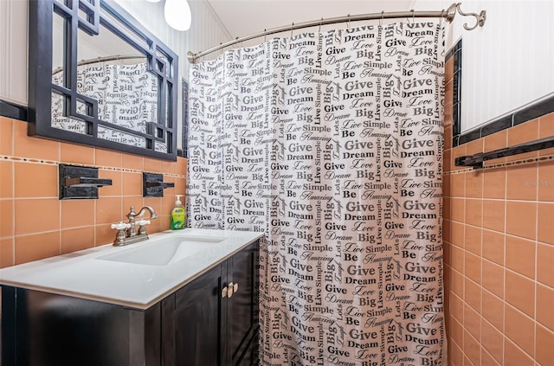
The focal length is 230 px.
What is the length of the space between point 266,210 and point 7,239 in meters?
1.01

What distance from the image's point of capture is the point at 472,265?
1031 mm

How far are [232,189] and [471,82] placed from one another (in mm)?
1315

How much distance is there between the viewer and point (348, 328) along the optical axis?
123cm

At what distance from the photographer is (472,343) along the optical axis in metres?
1.02

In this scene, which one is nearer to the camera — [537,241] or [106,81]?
[537,241]

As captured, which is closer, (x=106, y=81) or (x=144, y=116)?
(x=106, y=81)

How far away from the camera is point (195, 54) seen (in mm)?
1605

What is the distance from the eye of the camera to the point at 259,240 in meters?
1.36

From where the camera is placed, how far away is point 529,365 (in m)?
0.74

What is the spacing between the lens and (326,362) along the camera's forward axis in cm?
126

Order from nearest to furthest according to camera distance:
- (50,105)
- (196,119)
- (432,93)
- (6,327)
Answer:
(6,327) → (50,105) → (432,93) → (196,119)

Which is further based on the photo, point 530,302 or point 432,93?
point 432,93

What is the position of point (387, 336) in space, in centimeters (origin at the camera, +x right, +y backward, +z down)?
(58, -123, 80)

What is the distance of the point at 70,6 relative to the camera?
0.88 metres

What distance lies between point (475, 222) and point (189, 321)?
3.90 ft

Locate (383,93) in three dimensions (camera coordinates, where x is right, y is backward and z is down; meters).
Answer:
(0.55, -1.21, -0.47)

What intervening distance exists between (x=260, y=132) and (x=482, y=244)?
1171mm

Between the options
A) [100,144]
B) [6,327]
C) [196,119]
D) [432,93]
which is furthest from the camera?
[196,119]

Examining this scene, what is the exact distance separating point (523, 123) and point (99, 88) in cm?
160

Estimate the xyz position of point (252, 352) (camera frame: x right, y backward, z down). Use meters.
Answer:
(-0.13, -1.27, 0.92)

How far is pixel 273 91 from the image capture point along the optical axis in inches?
53.2

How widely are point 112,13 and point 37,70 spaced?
1.57 feet
